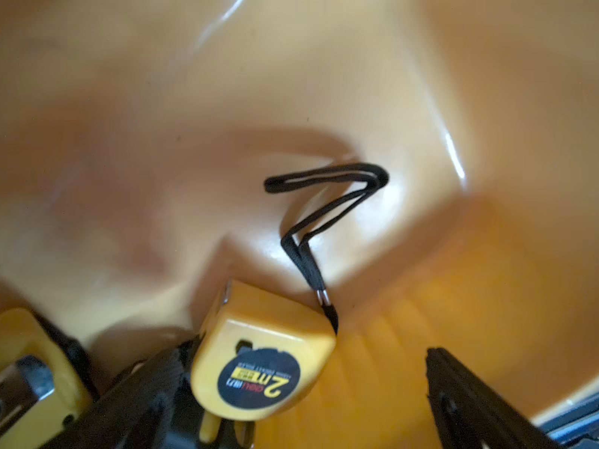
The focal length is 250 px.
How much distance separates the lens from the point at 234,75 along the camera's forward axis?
0.087 metres

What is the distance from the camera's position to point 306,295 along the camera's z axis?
130mm

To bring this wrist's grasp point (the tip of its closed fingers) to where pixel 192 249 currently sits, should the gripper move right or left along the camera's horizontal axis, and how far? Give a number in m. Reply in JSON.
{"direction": "left", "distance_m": 0.046}

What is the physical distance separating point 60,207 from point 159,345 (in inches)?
2.98

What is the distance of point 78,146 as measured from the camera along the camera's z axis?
9.0cm

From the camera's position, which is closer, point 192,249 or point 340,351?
point 192,249

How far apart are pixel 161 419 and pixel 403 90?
143 mm

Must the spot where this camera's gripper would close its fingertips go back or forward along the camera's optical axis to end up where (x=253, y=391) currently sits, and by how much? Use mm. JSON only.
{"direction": "forward", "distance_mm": 20}

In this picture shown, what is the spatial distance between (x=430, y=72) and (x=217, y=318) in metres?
0.123

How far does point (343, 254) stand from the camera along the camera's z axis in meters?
0.124

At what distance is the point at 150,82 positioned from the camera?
0.278 ft

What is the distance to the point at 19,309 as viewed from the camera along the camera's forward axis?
4.21 inches

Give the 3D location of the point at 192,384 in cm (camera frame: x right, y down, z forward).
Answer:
(-4.6, 6.5, 11.0)

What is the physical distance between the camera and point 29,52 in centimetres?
7.7

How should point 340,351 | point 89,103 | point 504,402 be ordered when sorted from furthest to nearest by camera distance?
1. point 340,351
2. point 89,103
3. point 504,402

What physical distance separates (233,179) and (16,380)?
113 millimetres

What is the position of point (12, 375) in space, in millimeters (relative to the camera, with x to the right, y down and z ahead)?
(-112, 55, 98)

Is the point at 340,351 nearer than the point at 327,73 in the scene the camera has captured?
No

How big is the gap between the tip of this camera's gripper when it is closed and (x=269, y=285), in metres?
0.038

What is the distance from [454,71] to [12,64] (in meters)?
0.149

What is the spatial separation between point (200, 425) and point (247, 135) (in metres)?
0.123

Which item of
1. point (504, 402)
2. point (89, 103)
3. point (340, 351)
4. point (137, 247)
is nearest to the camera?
point (504, 402)

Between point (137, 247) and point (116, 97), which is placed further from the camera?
point (137, 247)

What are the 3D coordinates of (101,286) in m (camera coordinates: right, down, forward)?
(-0.089, 0.026, 0.113)

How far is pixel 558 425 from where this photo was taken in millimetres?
233

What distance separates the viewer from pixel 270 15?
8.2 cm

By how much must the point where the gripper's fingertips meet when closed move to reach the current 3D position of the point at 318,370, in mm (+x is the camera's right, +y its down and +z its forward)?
(10, 17, 26)
